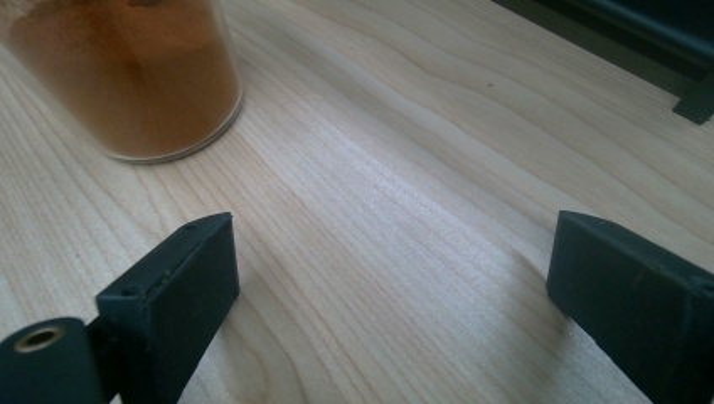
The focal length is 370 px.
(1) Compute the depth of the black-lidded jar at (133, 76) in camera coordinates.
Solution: Approximately 10.5cm
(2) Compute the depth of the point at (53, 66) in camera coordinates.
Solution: Approximately 9.8cm
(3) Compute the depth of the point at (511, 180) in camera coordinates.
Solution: Approximately 13.0cm
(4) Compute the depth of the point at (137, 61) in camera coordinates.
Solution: Approximately 10.2cm
